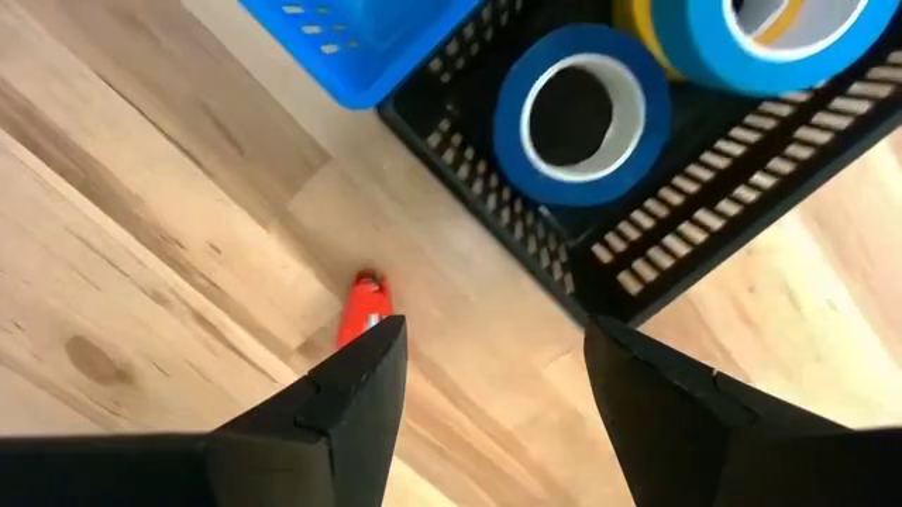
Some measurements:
[request] Sighting down the gripper, is the black bin seen at (492, 197) within 4 cm of that line?
[reply] Yes
[request] What forward distance along the gripper's pointing direction separates the fingertips from the black bin seen at (492, 197) in centimetres?
[reply] 5.0
[request] Please say distance from gripper finger tip until the small red stapler seen at (364, 306). (in centimetres)
[reply] 9.6
